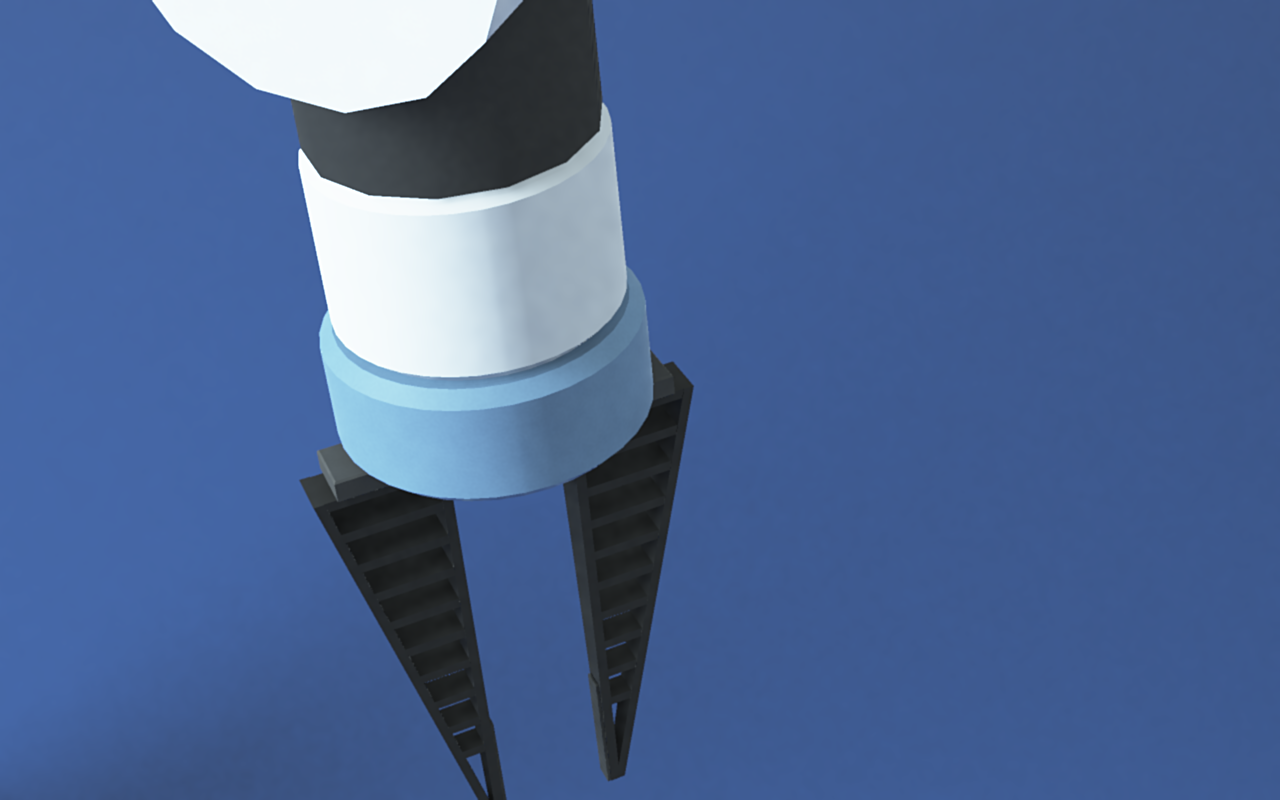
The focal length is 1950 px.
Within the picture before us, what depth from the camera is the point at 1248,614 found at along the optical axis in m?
1.020

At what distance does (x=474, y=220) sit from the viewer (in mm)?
398

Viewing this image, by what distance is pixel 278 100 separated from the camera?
51.99 inches

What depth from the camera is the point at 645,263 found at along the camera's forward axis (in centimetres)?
121.2

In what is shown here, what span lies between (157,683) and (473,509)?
193 mm

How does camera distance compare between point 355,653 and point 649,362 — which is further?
point 355,653

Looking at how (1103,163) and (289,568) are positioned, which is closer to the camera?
(289,568)

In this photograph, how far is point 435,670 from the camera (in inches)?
19.46

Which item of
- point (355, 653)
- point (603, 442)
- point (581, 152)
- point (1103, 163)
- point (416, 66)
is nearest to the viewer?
point (416, 66)

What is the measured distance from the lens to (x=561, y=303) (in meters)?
0.417

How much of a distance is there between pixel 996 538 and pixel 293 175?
51.2 centimetres

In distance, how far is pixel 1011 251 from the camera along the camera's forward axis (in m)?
1.250

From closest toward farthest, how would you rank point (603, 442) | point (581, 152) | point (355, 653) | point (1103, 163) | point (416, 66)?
point (416, 66)
point (581, 152)
point (603, 442)
point (355, 653)
point (1103, 163)

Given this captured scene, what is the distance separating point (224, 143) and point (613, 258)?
900 millimetres

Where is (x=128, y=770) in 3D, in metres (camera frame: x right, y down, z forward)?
(-0.234, 0.169, 0.893)

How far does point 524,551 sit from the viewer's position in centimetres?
101.6

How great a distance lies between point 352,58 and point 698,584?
667mm

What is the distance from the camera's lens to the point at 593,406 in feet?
1.415

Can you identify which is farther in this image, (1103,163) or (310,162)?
(1103,163)

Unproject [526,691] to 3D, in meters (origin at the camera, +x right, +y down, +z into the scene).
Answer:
(-0.055, 0.141, 0.945)

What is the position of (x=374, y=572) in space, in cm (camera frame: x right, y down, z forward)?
(-6.5, 4.2, 47.9)

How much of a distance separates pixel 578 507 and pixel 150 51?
3.172 ft

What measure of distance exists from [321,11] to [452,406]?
0.315 ft
